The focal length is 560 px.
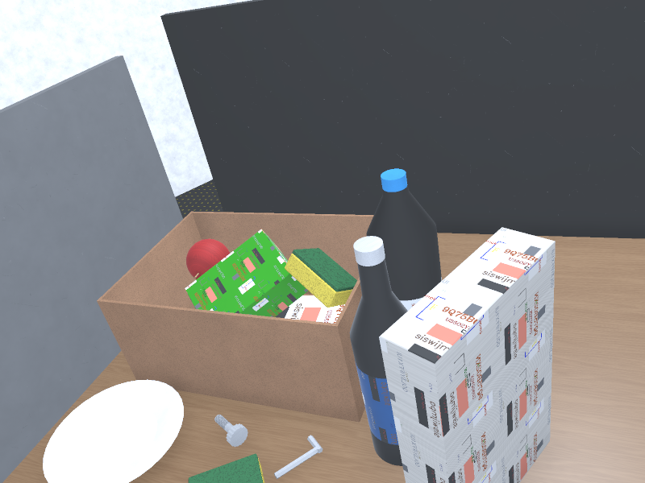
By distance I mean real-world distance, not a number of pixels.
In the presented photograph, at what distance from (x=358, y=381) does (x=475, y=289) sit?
0.304 metres

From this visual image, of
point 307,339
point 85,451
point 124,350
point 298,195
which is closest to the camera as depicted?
point 307,339

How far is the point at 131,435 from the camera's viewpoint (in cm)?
81.2

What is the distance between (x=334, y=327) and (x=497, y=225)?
51.9 centimetres

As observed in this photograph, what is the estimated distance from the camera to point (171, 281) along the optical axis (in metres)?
0.971

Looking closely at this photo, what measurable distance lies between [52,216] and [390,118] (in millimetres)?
638

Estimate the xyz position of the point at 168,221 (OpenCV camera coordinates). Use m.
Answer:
(-0.360, -0.046, 1.322)

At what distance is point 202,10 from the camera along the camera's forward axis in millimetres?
1035

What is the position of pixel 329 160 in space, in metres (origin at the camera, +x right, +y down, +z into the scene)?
(0.014, -0.161, 1.117)

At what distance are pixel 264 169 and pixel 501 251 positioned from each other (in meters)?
0.733

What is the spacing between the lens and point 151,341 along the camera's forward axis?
32.74 inches

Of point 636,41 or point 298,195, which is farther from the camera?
point 298,195

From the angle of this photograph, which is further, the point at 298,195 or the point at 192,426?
the point at 298,195

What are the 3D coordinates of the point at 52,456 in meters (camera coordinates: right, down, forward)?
(-0.380, 0.303, 0.792)

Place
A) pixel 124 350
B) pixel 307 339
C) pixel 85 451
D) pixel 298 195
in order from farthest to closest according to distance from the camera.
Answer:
1. pixel 298 195
2. pixel 124 350
3. pixel 85 451
4. pixel 307 339

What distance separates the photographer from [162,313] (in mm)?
783

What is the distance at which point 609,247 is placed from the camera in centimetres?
97.6

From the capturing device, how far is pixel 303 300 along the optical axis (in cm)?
96.2

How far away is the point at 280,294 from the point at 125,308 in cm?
22.4

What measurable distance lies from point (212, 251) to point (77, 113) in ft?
1.409

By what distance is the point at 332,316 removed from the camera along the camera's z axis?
35.82 inches

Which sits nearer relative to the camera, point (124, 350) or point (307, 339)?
point (307, 339)

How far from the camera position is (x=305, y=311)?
3.070ft
